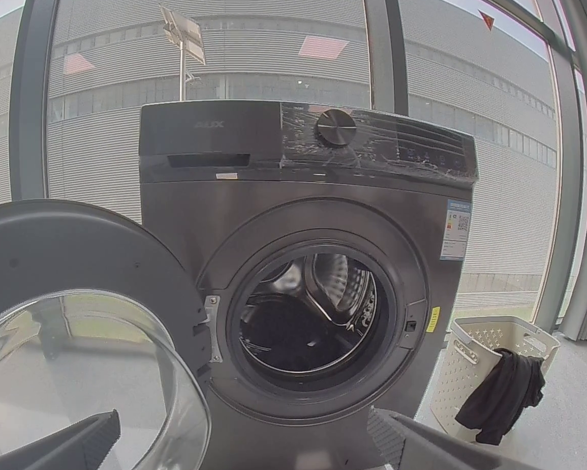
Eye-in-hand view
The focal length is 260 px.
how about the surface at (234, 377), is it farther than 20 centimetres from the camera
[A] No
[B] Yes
B
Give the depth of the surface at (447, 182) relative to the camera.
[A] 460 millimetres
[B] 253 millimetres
A
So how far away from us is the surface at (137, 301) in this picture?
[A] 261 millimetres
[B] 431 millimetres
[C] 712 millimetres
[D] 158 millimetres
A
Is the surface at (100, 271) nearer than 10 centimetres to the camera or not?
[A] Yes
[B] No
B
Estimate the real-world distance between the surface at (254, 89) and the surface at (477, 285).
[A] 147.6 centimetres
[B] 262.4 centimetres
A
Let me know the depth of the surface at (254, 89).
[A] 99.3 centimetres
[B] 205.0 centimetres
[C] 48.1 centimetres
A
